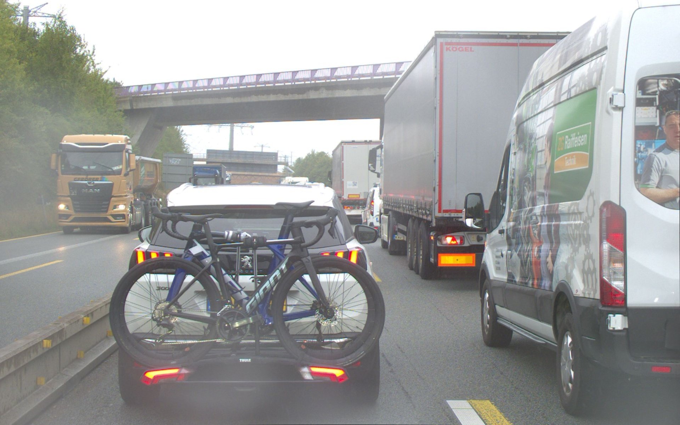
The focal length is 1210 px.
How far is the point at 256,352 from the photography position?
23.5ft

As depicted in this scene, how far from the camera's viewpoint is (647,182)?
279 inches

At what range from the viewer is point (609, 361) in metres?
7.14

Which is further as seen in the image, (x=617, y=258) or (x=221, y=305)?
(x=221, y=305)

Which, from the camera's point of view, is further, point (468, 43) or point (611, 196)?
point (468, 43)

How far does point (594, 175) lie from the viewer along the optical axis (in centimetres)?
774

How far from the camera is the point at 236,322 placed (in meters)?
7.17

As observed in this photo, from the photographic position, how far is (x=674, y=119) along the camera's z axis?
23.2 feet

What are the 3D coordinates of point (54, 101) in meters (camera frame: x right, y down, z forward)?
(-16.00, -6.01, 68.55)

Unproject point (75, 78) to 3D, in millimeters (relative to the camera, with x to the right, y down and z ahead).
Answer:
(-14477, -7106, 67140)

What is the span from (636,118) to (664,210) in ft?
1.85

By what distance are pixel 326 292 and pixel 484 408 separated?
1995 mm

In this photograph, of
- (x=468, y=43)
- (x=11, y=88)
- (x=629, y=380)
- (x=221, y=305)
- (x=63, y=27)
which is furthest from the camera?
(x=63, y=27)

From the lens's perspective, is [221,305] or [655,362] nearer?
[655,362]

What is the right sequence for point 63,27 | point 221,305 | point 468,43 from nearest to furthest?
point 221,305, point 468,43, point 63,27

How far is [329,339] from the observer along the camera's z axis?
744 cm

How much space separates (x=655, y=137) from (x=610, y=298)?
1000mm

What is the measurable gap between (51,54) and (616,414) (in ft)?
210

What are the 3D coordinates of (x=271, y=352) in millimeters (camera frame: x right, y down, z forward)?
(-409, 880, 7444)

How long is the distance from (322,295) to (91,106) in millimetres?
69271

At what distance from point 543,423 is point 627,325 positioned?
1467 millimetres

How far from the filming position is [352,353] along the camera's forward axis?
7.17 meters

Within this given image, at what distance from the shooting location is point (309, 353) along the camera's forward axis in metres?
7.18
